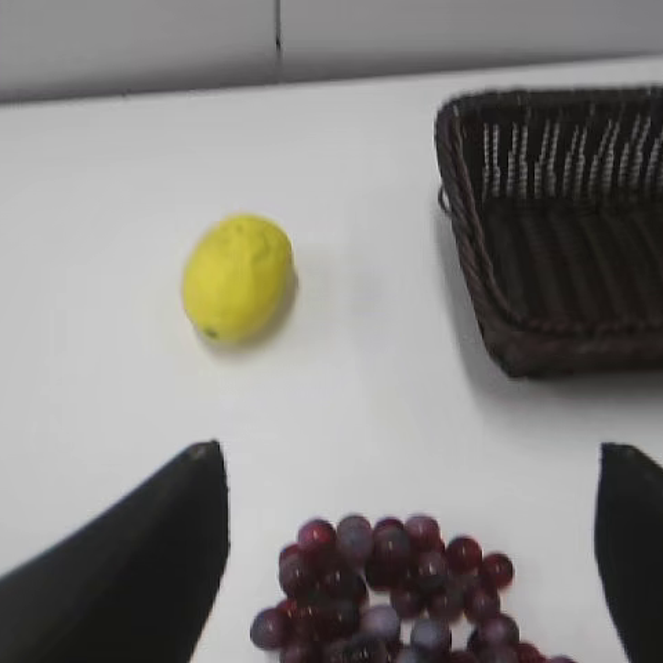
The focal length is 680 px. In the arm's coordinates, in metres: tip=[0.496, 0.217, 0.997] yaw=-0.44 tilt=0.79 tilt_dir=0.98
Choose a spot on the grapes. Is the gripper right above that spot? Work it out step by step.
Grapes: pixel (397, 596)
Where the gripper would land: (338, 564)
Error right in the image ~ 0.026 m
Error up in the image ~ -0.011 m
Image right, in the arm's axes = (cos(yaw), sin(yaw)) = (cos(-0.44), sin(-0.44)) = (0.905, -0.426)
Image up, in the arm's axes = (-sin(yaw), cos(yaw)) = (0.426, 0.905)
Move = error right * image right + error up * image up = 0.026 * (0.905, -0.426) + (-0.011) * (0.426, 0.905) = (0.019, -0.021) m
Target = tip + move = (0.496, 0.217) + (0.019, -0.021) = (0.515, 0.196) m
Distance to move = sqrt(0.019**2 + (-0.021)**2) = 0.028 m
Lined up (within 0.02 m)? 0.028 >= 0.02, so no
